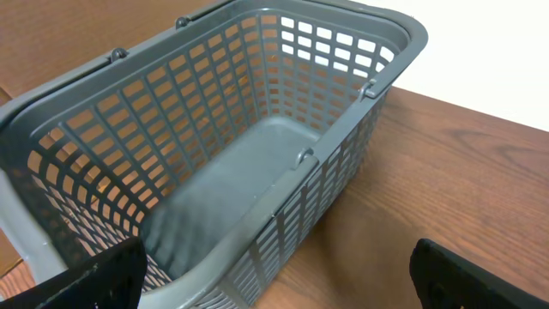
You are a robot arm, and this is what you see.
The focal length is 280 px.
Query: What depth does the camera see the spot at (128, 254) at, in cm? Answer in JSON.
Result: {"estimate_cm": 9.0}
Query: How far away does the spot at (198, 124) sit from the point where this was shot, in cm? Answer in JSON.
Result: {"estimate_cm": 46.9}
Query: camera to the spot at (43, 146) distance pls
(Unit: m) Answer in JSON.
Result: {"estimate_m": 0.297}
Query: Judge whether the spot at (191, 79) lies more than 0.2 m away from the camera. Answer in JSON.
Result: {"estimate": true}
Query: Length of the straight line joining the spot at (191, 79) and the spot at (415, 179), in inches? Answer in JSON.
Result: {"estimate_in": 16.8}
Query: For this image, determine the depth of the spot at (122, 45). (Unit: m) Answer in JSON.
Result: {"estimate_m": 0.450}
